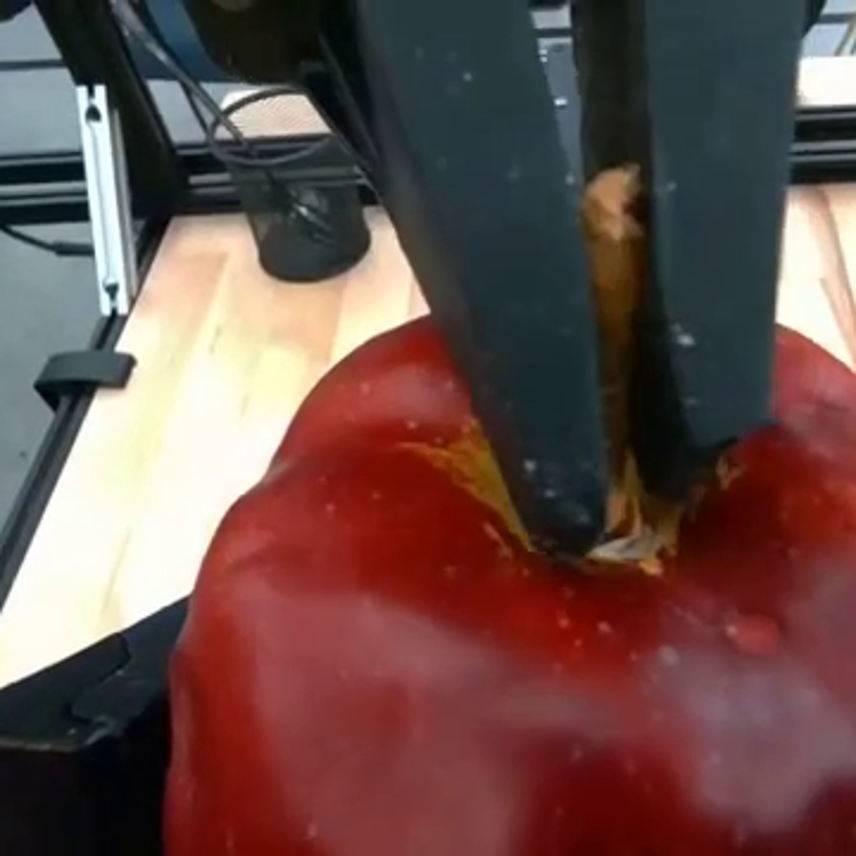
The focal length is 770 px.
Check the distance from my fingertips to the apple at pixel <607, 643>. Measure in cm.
5.4 cm

